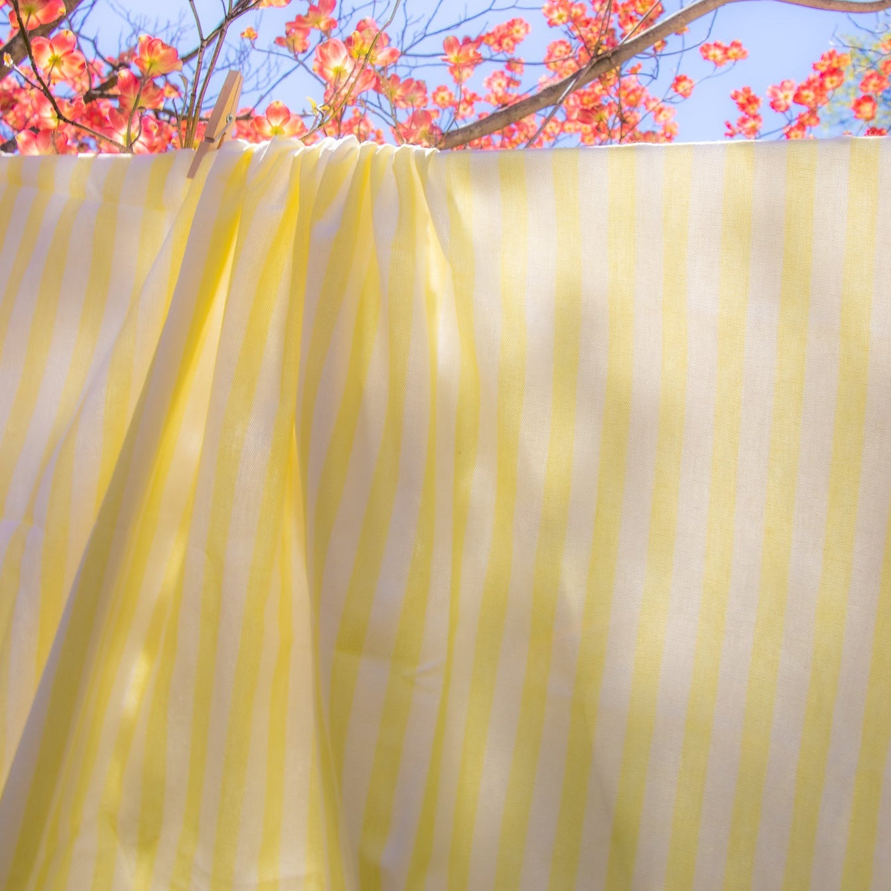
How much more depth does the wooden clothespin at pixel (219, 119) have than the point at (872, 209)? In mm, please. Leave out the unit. 105
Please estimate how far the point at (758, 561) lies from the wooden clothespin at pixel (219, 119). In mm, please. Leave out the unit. 436
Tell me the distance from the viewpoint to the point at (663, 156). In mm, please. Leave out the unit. 635
